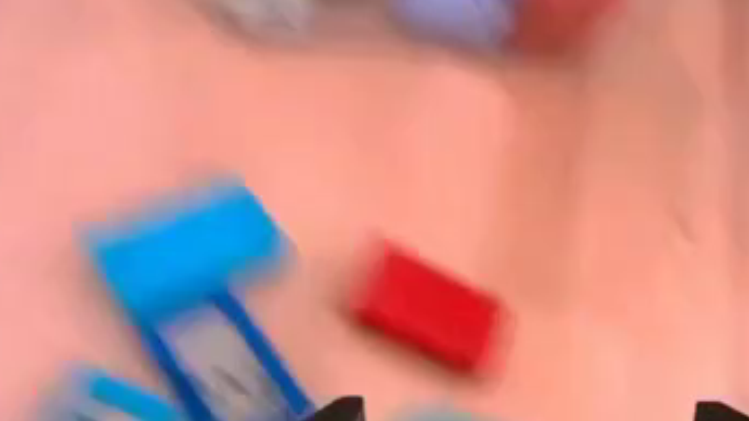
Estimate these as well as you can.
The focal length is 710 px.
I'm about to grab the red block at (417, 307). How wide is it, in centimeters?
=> 3.3 centimeters
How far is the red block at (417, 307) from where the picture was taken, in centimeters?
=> 28.0 centimeters
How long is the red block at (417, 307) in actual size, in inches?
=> 2.2 inches
